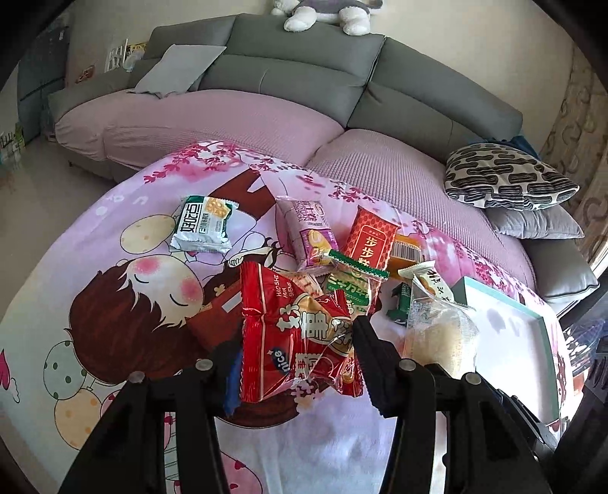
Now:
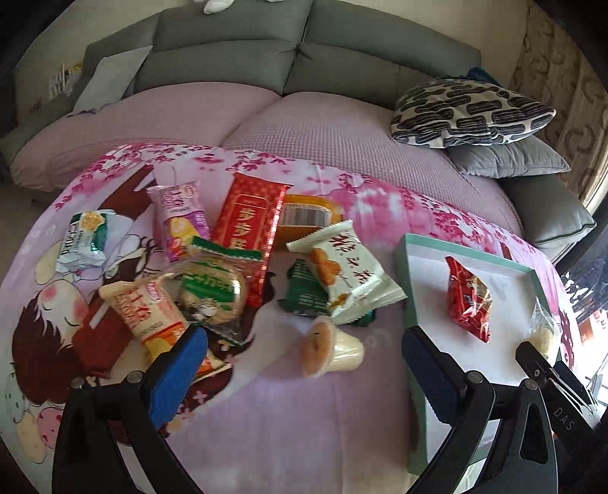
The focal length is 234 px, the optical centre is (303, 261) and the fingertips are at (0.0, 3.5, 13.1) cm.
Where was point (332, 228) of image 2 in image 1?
[424, 264]
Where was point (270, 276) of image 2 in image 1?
[377, 292]
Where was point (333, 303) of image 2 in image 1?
[431, 316]
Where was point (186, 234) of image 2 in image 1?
[322, 246]
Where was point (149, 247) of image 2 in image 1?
[275, 248]
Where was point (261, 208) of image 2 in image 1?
[381, 239]
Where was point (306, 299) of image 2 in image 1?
[411, 311]
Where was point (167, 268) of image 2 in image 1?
[301, 270]
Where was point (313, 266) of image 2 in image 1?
[418, 289]
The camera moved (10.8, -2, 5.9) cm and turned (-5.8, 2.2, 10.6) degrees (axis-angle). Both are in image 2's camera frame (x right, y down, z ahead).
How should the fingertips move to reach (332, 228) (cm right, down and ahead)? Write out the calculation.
In image 1: (424, 264)
Lens distortion: too large to triangulate
Depth by eye ~ 20.3 cm
Right of the camera = (x - centre x) * depth / focal length = (332 - 303) * 20.3 / 234 = 2.5 cm
Down from the camera = (y - centre y) * depth / focal length = (228 - 261) * 20.3 / 234 = -2.9 cm
From the fingertips = (right, down, depth) - fingertips = (2.5, -2.9, 20.3) - (0.0, 3.5, 13.1) = (2.5, -6.4, 7.2) cm
Would closing now pinch that exact spot? no
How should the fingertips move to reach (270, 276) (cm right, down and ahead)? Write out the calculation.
In image 1: (377, 292)
Lens distortion: small
With the camera's turn undone = (377, 292) rotated by (5.8, -2.2, -10.6) degrees = (369, 255)
Parallax in x = 369 - 270 = 99 px
Pixels from centre = 369 - 303 = 66 px
Depth = (focal length * move right - pixels from centre * move ahead) / parallax = (234 * 10.8 - 66 * 5.9) / 99 = (2527.2 - 389.4) / 99 = 2137.8 / 99 = 21.6 cm
Right of the camera = (x - centre x) * depth / focal length = (270 - 303) * 21.6 / 234 = -3.0 cm
Down from the camera = (y - centre y) * depth / focal length = (276 - 261) * 21.6 / 234 = 1.4 cm
From the fingertips = (right, down, depth) - fingertips = (-3.0, 1.4, 21.6) - (0.0, 3.5, 13.1) = (-3.0, -2.1, 8.5) cm
Would closing now pinch that exact spot? no
